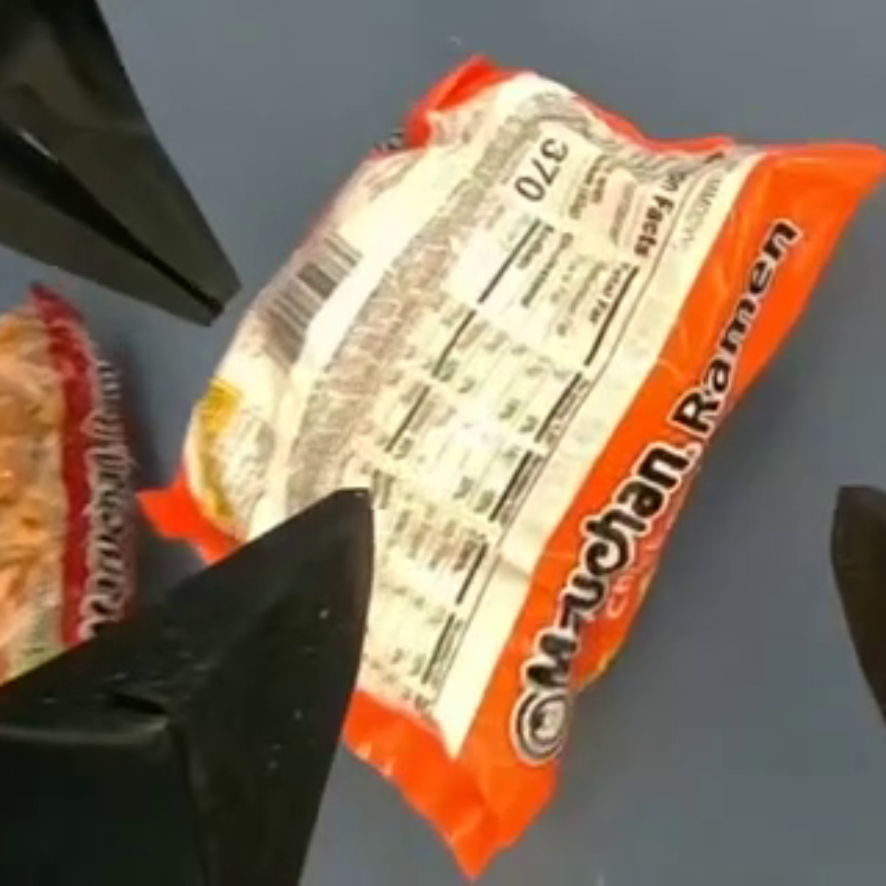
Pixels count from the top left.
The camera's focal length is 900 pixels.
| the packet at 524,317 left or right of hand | left |
